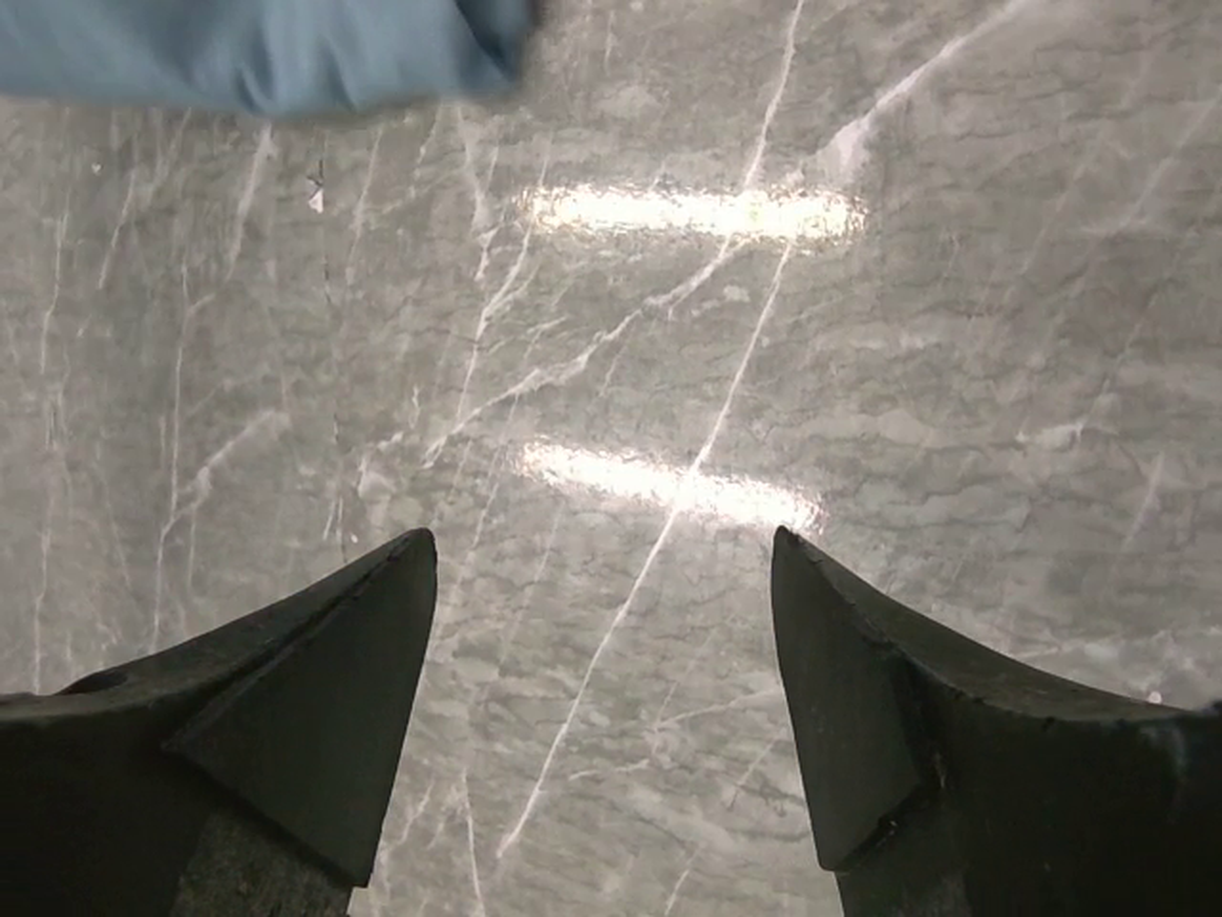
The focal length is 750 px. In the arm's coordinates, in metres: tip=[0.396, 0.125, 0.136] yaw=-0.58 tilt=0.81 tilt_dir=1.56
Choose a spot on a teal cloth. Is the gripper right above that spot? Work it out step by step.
Teal cloth: at (273, 58)
Where the gripper would land: (793, 439)
Error right in the image ≈ -0.200 m
Error up in the image ≈ 0.138 m
Image right, in the arm's axes = (cos(yaw), sin(yaw)) = (cos(-0.58), sin(-0.58)) = (0.836, -0.548)
Image up, in the arm's axes = (-sin(yaw), cos(yaw)) = (0.548, 0.836)
Move = error right × image right + error up × image up = -0.200 × (0.836, -0.548) + 0.138 × (0.548, 0.836) = (-0.092, 0.225) m
New position = tip + move = (0.396, 0.125) + (-0.092, 0.225) = (0.304, 0.350) m
Distance to move = √((-0.092)² + 0.225²) = 0.243 m
Lined up (within 0.02 m)? 0.243 ≥ 0.02, so no
